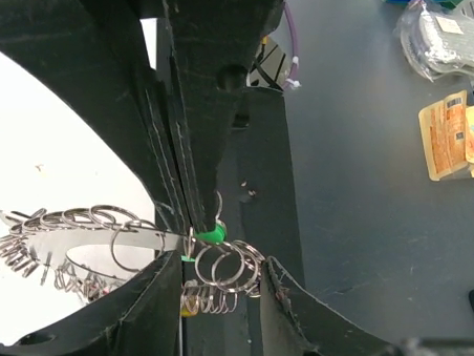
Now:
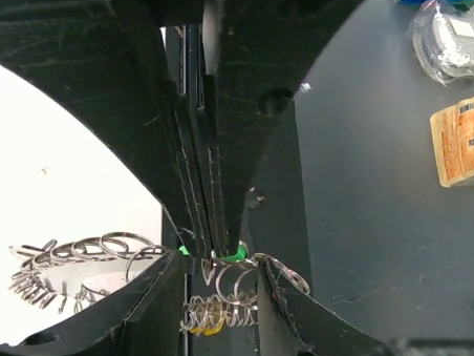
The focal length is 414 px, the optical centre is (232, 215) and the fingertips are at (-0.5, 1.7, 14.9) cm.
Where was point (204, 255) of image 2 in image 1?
[184, 231]
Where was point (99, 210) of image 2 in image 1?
[91, 196]
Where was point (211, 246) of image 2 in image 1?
[189, 222]
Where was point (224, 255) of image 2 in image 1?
[203, 231]
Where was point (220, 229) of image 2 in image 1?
[196, 204]
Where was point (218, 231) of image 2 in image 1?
[195, 206]
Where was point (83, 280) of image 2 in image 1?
[68, 251]
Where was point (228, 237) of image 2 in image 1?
[204, 213]
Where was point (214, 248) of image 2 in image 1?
[192, 224]
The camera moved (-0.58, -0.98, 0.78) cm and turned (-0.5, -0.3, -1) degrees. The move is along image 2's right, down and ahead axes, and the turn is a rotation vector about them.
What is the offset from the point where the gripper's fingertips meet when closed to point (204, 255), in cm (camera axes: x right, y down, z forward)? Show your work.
Match in image 1: (184, 231)
Lens distortion: small
Without the rotation = (184, 231) rotated by (0.5, 0.3, 1) degrees = (186, 227)
Parallax in y = 227 - 255 = -28 px
Pixels from centre = 227 - 215 = 12 px
Depth = (focal length * move down - pixels from centre * move ahead) / parallax = (414 * (-0.98) - 12 * 0.78) / (-28) = (-405.72 - 9.36) / (-28) = -415.08 / (-28) = 14.8 cm
Right of the camera = (x - centre x) * depth / focal length = (204 - 232) * 14.8 / 414 = -1.0 cm
Down from the camera = (y - centre y) * depth / focal length = (255 - 215) * 14.8 / 414 = 1.4 cm
From the fingertips = (right, down, depth) - fingertips = (-1.0, 1.4, 14.8) - (-0.5, 1.7, 14.9) = (-0.5, -0.3, -0.1) cm
Is that point where the fingertips would close? yes
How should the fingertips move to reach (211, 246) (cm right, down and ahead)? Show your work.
Match in image 1: (189, 222)
Lens distortion: small
Without the rotation = (189, 222) rotated by (0.5, 0.3, 1) degrees = (191, 218)
Parallax in y = 218 - 246 = -28 px
Pixels from centre = 218 - 215 = 3 px
Depth = (focal length * move down - pixels from centre * move ahead) / parallax = (414 * (-0.98) - 3 * 0.78) / (-28) = (-405.72 - 2.34) / (-28) = -408.06 / (-28) = 14.6 cm
Right of the camera = (x - centre x) * depth / focal length = (211 - 232) * 14.6 / 414 = -0.7 cm
Down from the camera = (y - centre y) * depth / focal length = (246 - 215) * 14.6 / 414 = 1.1 cm
From the fingertips = (right, down, depth) - fingertips = (-0.7, 1.1, 14.6) - (-0.5, 1.7, 14.9) = (-0.2, -0.6, -0.3) cm
Is that point where the fingertips would close? yes
